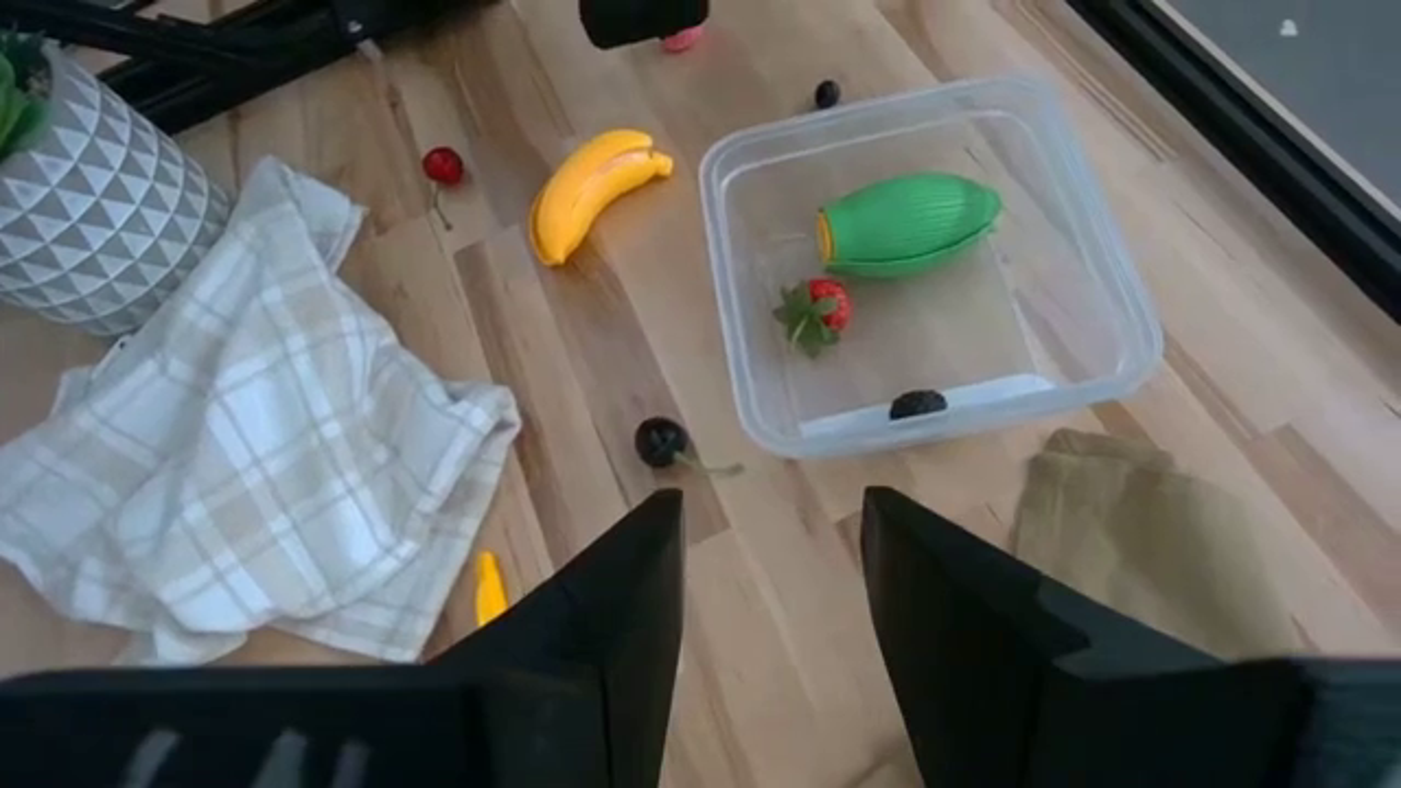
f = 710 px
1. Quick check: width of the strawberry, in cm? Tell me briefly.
Close to 3.6 cm.
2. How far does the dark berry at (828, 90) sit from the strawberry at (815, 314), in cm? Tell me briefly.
Looks like 16.6 cm.
